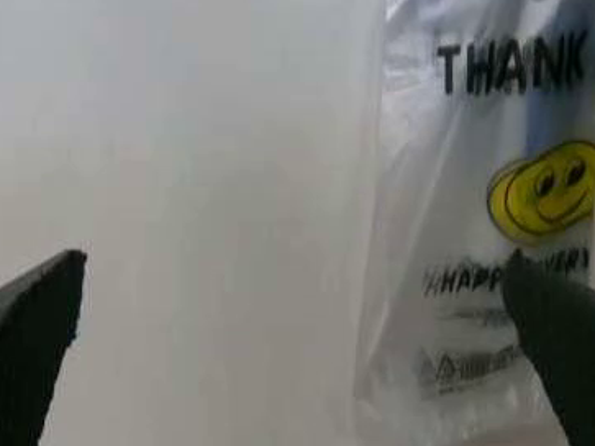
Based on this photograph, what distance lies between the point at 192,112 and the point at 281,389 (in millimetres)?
227

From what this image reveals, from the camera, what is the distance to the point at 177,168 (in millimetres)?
488

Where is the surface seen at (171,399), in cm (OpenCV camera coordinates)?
(-13.2, 13.9, 54.3)

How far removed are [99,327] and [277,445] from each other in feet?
0.686

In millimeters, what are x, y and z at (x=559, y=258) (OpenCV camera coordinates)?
(227, 24, 485)

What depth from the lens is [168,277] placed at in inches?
20.16

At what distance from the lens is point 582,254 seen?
19.19 inches

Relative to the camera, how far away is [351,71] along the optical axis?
476 millimetres

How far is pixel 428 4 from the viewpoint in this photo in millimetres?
450

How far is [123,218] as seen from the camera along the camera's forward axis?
497 millimetres

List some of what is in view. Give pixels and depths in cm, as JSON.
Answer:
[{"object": "bag", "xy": [513, 200], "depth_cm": 46.6}]

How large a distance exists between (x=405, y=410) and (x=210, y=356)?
0.635ft

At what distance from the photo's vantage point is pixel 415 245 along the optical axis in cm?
46.4

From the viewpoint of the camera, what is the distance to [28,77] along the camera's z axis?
0.465 metres

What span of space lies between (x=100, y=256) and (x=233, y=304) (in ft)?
0.441
